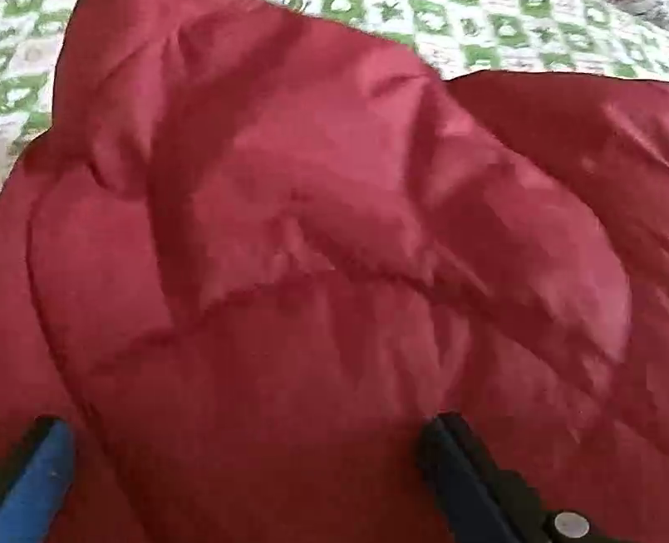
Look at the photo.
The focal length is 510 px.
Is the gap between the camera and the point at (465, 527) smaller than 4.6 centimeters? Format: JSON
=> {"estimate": false}
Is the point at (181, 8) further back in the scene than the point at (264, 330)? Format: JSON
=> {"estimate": true}
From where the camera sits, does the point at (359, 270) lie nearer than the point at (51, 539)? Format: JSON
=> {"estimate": false}
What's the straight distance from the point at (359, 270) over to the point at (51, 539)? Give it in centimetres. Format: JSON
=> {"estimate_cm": 10.1}
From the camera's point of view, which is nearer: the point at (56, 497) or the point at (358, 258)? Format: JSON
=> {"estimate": "point at (56, 497)"}
